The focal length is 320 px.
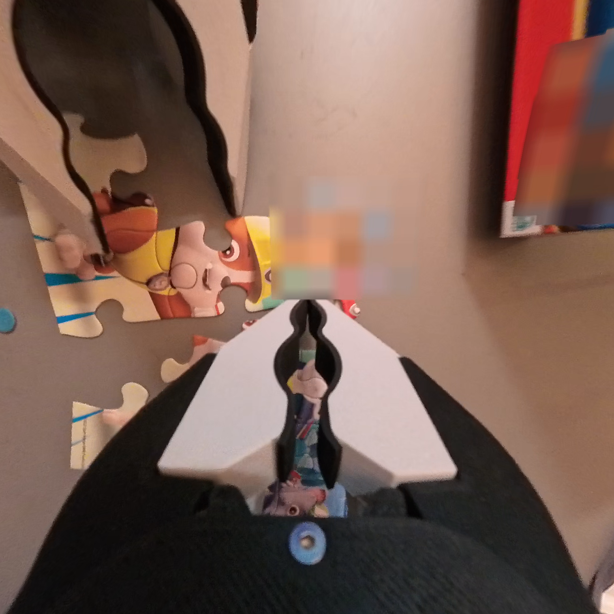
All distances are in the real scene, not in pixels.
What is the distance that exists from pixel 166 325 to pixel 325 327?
10.0 cm

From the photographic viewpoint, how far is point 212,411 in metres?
0.076

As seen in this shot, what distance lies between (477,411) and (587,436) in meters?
0.074

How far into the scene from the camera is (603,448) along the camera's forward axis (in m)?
0.192

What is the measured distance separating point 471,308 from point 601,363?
0.088 metres

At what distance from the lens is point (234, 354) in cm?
9.4

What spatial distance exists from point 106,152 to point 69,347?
0.099m

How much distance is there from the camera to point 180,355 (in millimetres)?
170

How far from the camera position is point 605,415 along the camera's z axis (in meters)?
0.189

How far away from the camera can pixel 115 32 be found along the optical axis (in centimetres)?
14.8

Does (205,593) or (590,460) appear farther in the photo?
(590,460)

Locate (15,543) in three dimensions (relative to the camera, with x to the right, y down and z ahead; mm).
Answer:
(-168, 137, 177)

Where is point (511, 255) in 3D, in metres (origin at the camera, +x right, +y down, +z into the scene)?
(0.110, -0.027, 0.173)

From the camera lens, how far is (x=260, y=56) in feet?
0.503

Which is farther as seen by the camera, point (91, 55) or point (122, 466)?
point (91, 55)

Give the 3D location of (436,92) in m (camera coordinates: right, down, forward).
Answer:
(0.062, -0.103, 0.160)

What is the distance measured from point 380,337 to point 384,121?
0.108m

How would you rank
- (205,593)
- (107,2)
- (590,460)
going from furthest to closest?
(590,460) > (107,2) > (205,593)

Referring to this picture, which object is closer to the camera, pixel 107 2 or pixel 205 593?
pixel 205 593

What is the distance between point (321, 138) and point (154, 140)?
79mm

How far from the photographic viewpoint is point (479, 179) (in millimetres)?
167

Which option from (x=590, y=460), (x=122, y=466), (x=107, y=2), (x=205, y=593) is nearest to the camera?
(x=205, y=593)

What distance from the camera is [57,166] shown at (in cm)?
10.4
